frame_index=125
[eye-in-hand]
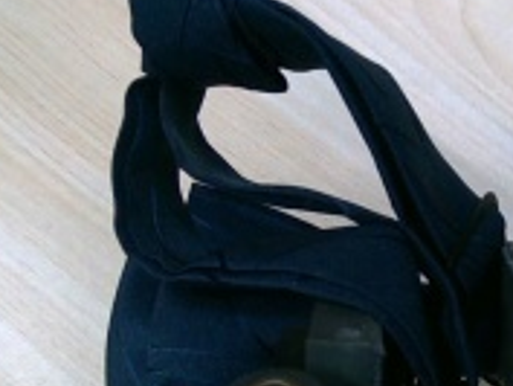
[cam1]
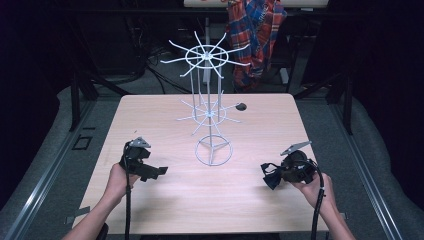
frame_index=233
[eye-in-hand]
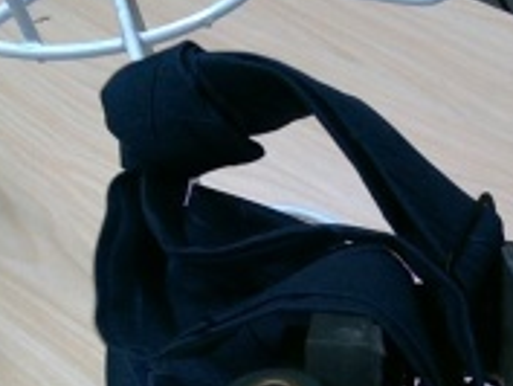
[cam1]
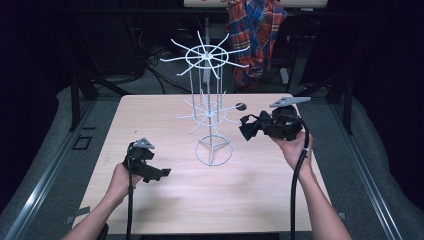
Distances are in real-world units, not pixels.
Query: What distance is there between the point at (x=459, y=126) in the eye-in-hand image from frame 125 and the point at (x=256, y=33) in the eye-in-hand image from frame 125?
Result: Approx. 4.0 in
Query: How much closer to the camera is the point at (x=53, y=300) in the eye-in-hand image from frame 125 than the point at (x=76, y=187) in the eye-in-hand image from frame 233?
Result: 9.4 in
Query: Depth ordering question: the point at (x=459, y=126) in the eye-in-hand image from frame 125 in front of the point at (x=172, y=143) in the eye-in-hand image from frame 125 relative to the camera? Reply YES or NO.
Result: NO
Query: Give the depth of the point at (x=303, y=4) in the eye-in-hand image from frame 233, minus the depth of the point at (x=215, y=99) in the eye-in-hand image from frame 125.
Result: 12.4 in
